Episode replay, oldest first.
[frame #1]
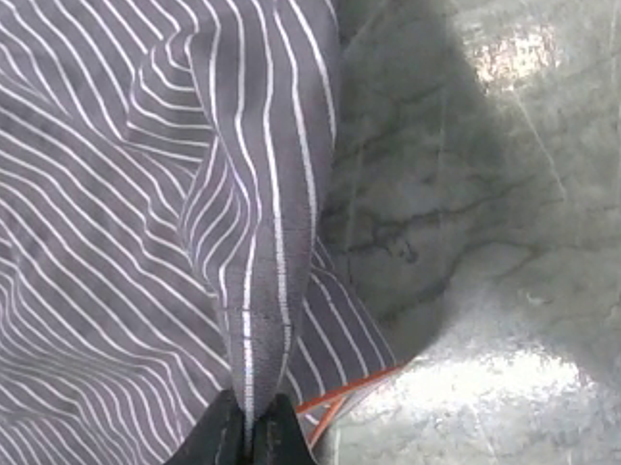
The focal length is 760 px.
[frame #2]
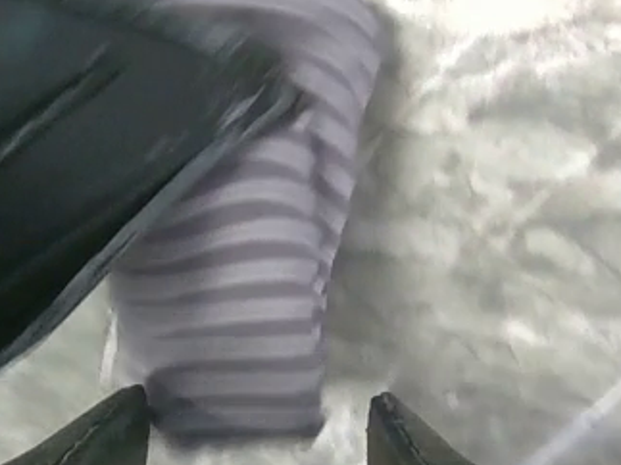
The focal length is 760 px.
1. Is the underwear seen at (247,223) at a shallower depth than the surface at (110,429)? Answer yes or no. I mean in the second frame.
no
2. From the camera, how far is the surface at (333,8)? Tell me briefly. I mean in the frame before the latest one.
The camera is 7.1 inches from the surface at (333,8).
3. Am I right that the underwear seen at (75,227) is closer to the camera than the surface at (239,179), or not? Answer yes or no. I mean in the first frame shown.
no
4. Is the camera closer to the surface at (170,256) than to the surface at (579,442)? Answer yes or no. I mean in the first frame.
no
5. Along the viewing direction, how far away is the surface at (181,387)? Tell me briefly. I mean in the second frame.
Its depth is about 5.7 inches.
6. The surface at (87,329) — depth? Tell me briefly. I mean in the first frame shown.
10.2 inches.
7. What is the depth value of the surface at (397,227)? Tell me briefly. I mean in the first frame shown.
Depth: 7.7 inches.
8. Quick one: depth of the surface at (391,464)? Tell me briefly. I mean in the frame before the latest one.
That's 8.2 inches.
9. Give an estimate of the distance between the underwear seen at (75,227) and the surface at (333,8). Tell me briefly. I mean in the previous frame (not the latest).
I get 4.9 inches.
